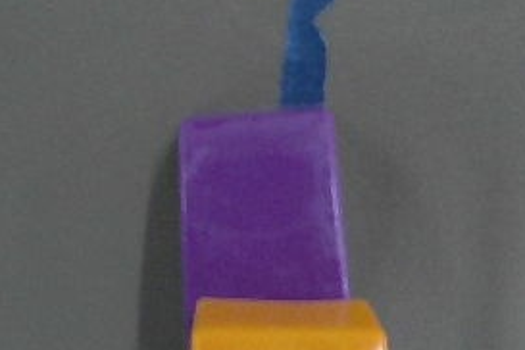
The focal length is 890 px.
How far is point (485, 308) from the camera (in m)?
0.196
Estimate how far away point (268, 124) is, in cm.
18.6
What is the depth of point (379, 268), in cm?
19.7
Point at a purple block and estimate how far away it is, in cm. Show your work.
Position in the image: (260, 172)
Edges: (183, 219), (338, 205)
Apparent size = √((338 - 183)² + (219 - 205)²) = 156 px
Actual size ≈ 3.2 cm
Depth = focal length × actual size / apparent size = 890 × 3.2 / 156 = 18.3 cm
